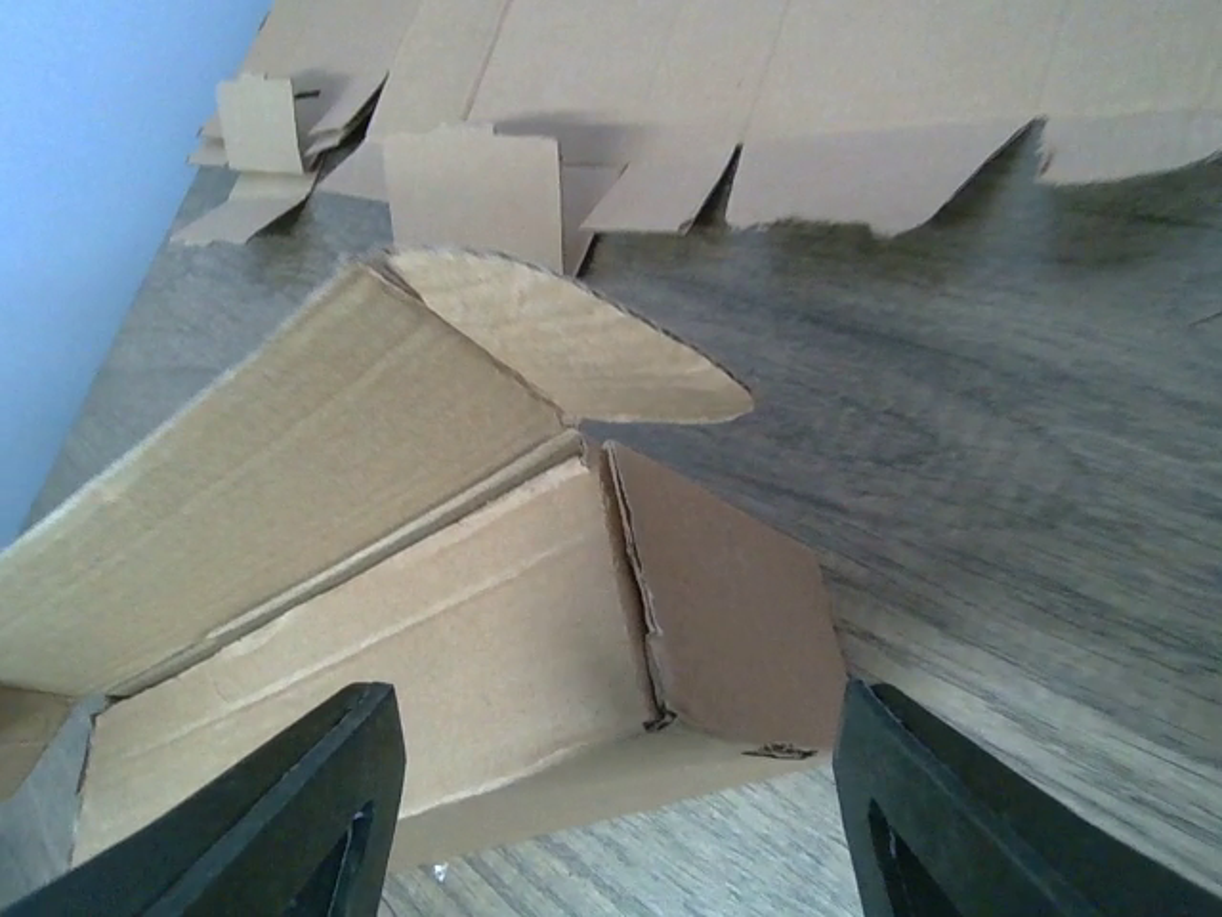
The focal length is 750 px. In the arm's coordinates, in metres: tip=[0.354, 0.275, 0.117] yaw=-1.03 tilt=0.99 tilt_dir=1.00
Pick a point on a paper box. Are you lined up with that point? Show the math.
Paper box: at (379, 505)
Spot straight below the gripper: (702, 736)
Gap right in the image ≈ -0.054 m
Gap up in the image ≈ 0.040 m
Image right, in the arm's axes = (cos(yaw), sin(yaw)) = (cos(-1.03), sin(-1.03)) = (0.515, -0.857)
Image up, in the arm's axes = (-sin(yaw), cos(yaw)) = (0.857, 0.515)
Move = gap right × image right + gap up × image up = -0.054 × (0.515, -0.857) + 0.040 × (0.857, 0.515) = (0.006, 0.067) m
Target = tip + move = (0.354, 0.275) + (0.006, 0.067) = (0.360, 0.342) m
Length of the move = √(0.006² + 0.067²) = 0.067 m
Lined up (within 0.02 m)? 0.067 ≥ 0.02, so no
